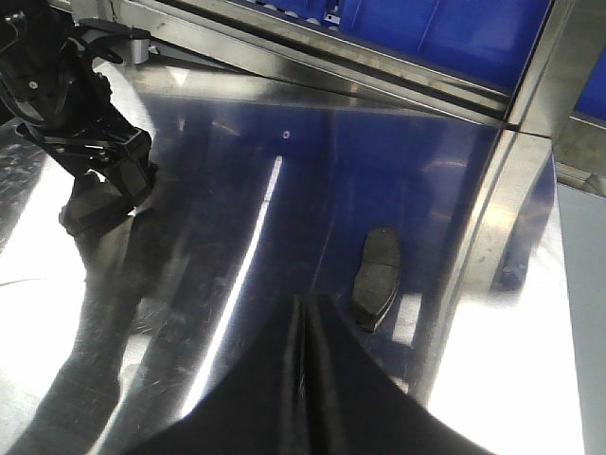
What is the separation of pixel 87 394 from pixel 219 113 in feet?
1.224

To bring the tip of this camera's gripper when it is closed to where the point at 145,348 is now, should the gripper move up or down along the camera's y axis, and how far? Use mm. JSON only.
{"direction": "down", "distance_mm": 64}

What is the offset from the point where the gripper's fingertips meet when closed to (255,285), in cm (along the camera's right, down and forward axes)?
(-3.7, 2.9, 24.9)

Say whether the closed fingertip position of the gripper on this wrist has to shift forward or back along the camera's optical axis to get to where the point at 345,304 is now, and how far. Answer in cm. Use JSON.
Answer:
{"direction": "forward", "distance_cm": 24.2}

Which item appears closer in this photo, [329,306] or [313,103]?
[329,306]

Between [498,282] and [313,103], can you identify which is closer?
[498,282]

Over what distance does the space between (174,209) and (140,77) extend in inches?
11.11

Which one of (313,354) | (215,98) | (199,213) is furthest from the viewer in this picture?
(215,98)

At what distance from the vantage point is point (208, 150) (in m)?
0.530

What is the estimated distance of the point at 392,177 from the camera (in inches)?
20.42

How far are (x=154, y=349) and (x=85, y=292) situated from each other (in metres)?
0.089

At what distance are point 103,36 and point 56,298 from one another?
212 mm

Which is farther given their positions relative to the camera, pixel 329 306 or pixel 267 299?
pixel 267 299

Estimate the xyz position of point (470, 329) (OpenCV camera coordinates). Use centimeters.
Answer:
(13.0, 9.2, 36.7)

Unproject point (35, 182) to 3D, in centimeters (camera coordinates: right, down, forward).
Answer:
(-26.2, -2.9, 46.3)

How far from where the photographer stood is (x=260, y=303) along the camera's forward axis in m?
0.357

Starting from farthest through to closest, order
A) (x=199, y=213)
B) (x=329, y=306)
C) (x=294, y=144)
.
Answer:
(x=294, y=144) > (x=199, y=213) > (x=329, y=306)

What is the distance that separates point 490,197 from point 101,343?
0.397 m

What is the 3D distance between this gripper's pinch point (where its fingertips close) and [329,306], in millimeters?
12

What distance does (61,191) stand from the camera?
1.500 ft

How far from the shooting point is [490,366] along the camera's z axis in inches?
13.59

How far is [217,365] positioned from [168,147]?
289mm

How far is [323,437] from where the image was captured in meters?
0.069

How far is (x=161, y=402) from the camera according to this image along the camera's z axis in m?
0.299

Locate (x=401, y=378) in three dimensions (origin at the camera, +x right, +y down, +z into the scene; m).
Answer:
(0.068, 0.114, 0.322)

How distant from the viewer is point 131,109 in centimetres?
58.1

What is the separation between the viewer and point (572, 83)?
542mm
